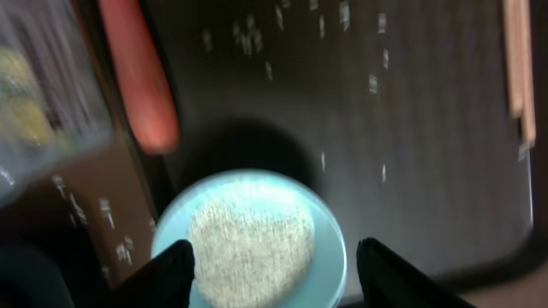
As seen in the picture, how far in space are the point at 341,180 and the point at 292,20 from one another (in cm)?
11.9

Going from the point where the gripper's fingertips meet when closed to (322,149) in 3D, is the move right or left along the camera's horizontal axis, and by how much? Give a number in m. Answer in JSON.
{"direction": "right", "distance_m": 0.035}

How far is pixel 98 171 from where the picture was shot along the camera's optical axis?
203 millimetres

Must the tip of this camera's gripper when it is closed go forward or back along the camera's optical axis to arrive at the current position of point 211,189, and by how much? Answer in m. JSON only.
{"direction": "forward", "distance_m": 0.069}

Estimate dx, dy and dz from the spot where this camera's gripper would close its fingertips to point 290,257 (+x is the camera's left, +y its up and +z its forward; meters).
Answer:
(-0.012, -0.042, 0.109)

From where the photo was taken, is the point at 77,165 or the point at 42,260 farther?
the point at 77,165

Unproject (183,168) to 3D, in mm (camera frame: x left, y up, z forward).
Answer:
(68, -10, 203)

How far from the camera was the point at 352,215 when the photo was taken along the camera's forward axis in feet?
0.709

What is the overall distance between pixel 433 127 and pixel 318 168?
9.1 cm

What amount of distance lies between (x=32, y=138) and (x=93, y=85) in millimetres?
61

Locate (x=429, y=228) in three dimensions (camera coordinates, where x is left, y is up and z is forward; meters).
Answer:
(-0.123, -0.060, 0.221)

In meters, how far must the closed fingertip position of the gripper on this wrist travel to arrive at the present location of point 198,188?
0.083

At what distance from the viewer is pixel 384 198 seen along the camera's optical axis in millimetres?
214

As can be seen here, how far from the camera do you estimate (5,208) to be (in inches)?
8.11

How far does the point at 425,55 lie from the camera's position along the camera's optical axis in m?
0.195

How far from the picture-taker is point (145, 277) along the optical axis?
0.066m

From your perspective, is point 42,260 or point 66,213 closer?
point 42,260

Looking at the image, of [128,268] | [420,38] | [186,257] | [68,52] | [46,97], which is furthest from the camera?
[128,268]

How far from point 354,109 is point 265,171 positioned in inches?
3.13

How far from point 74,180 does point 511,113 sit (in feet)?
1.079

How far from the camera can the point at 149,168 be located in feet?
0.665

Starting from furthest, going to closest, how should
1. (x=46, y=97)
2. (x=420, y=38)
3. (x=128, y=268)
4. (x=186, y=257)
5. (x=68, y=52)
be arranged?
(x=128, y=268) > (x=420, y=38) > (x=68, y=52) > (x=46, y=97) > (x=186, y=257)

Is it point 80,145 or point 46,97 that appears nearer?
point 46,97

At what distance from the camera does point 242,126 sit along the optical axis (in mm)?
199

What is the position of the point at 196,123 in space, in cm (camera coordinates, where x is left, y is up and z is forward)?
(5.6, 2.2, 19.8)

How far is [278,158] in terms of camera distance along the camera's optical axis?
20.5cm

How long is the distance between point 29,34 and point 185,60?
8.1cm
